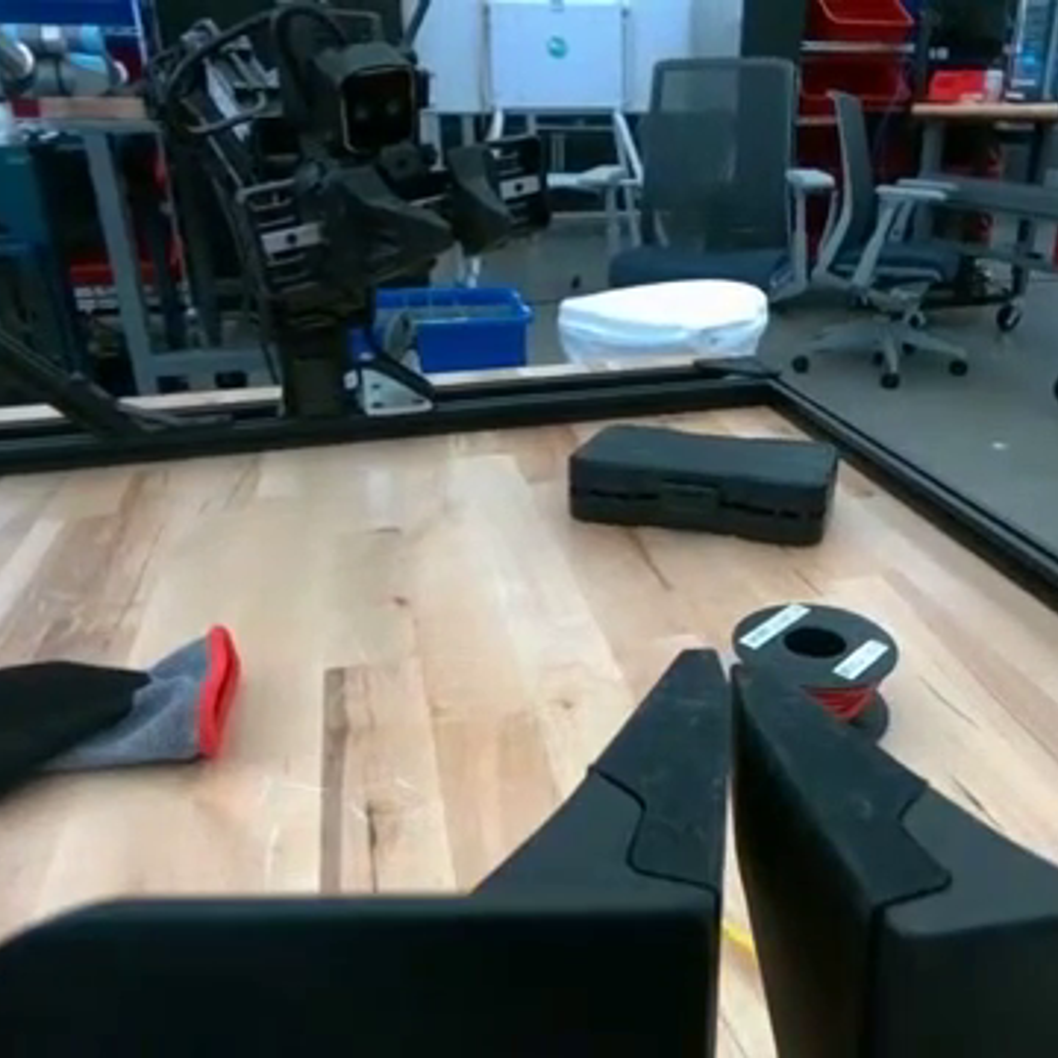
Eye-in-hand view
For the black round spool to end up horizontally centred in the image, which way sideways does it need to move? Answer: left
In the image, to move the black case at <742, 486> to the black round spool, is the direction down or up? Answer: down
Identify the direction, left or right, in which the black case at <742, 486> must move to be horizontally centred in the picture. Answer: left
